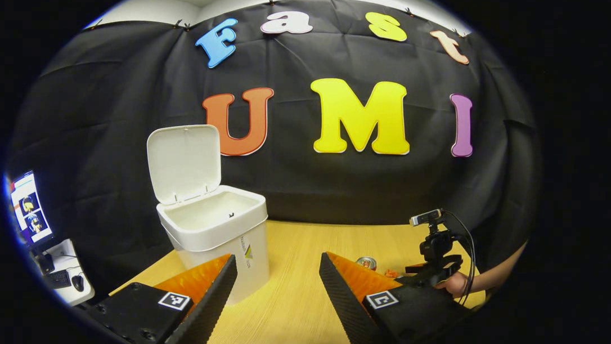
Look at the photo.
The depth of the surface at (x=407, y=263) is 0.431 m.
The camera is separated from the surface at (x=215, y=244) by 0.252 m.
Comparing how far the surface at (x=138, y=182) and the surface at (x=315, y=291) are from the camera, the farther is the surface at (x=138, y=182).
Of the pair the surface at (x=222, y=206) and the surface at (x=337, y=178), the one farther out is the surface at (x=337, y=178).
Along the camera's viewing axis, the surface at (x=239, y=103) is 0.643 m out.
